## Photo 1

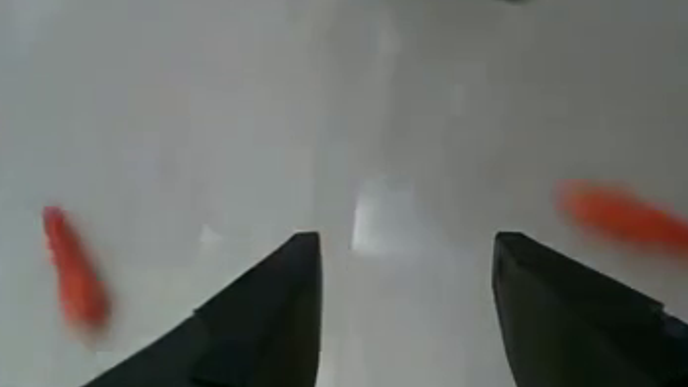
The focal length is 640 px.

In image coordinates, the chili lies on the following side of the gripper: left.
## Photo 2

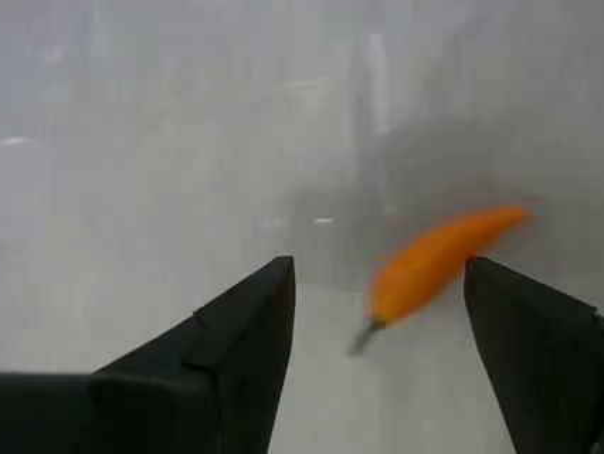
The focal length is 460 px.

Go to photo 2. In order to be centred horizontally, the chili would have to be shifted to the left.
